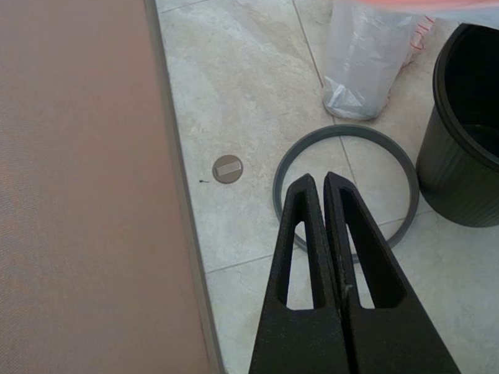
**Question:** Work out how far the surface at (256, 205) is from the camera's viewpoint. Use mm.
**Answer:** 779 millimetres from the camera.

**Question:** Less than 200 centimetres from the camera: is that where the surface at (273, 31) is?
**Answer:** Yes.

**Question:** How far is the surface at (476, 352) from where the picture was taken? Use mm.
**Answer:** Around 623 millimetres.

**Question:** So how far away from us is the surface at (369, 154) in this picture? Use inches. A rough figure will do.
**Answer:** 31 inches from the camera.

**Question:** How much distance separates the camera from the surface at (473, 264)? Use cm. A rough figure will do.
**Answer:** That's 68 centimetres.

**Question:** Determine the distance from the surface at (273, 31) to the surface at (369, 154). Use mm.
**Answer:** My estimate is 394 millimetres.

